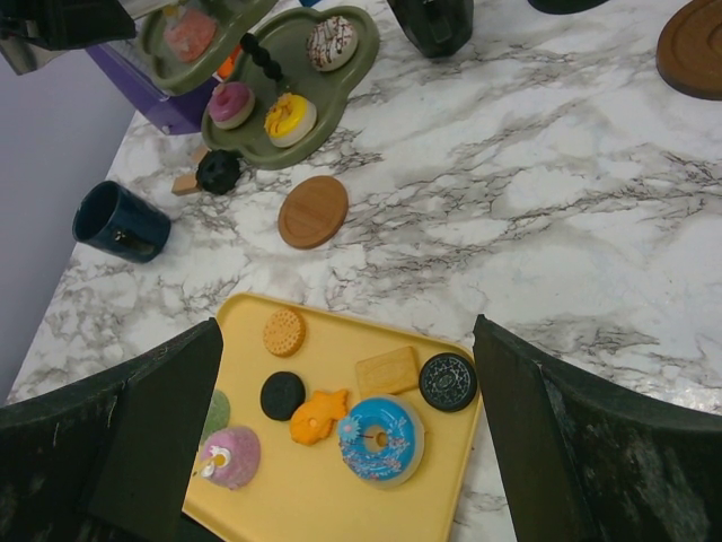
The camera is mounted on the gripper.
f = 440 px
Q: Horizontally in the camera view, the space between the pink sprinkled sweet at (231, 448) and the blue doughnut lies on which side of the blue doughnut, right or left?
A: left
Q: If a pointer landed on the blue doughnut when it was meant for the pink sprinkled sweet, which direction would correct it, right or left?
A: left
